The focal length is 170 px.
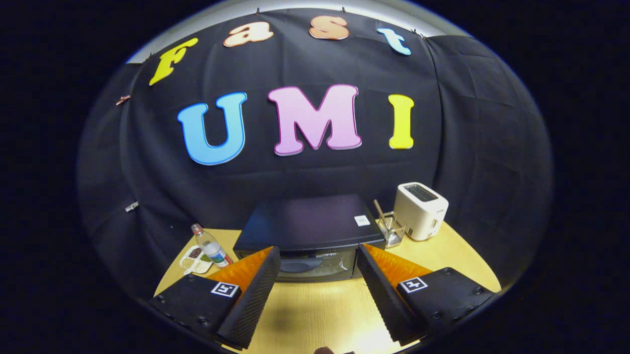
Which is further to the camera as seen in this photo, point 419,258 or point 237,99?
point 237,99

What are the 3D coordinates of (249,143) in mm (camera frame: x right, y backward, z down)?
(-248, -582, -148)

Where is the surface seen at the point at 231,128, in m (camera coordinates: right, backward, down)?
(-0.320, -0.552, -0.217)

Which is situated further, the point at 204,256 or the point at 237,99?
the point at 237,99

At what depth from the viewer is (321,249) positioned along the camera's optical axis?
0.278 m

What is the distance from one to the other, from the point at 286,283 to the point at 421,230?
17.43 inches

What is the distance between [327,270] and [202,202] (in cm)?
62.4

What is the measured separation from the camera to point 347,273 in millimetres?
325

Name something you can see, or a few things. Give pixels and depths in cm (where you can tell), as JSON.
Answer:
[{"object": "plastic bottle", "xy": [211, 245], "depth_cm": 33.3}, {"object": "black toaster oven", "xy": [310, 223], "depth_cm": 35.5}, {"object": "stick", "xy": [379, 210], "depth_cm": 52.1}, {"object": "white pop-up toaster", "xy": [420, 210], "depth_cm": 41.2}, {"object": "wooden table", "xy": [319, 311]}]

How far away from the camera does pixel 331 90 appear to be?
56.6cm

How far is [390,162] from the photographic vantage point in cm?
69.8

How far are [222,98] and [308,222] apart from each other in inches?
24.03

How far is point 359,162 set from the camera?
0.673 m

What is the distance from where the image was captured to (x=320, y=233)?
1.043 feet

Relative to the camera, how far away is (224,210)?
64.2cm

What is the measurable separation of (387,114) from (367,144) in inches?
7.58

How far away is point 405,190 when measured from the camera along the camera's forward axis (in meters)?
0.521

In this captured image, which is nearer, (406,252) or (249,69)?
(406,252)
